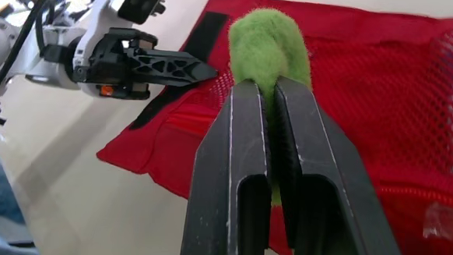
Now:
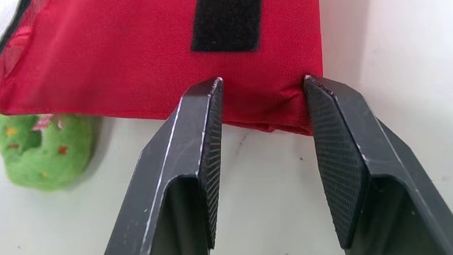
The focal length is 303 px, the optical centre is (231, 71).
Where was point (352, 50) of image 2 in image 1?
out of view
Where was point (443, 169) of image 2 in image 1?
out of view
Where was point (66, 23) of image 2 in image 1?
hidden
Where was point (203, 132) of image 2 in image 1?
on the gripper
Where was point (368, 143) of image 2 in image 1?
on the gripper
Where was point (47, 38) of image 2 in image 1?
hidden
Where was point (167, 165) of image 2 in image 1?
on the gripper
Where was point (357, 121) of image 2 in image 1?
on the gripper
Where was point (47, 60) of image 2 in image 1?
hidden
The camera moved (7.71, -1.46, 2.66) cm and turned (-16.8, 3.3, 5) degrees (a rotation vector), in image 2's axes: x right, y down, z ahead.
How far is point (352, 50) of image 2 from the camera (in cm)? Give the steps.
Match in image 1: out of view, so can't triangulate
Depth ≈ 12.1 cm
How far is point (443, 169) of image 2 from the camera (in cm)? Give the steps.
Match in image 1: out of view, so can't triangulate
Depth ≈ 9.0 cm
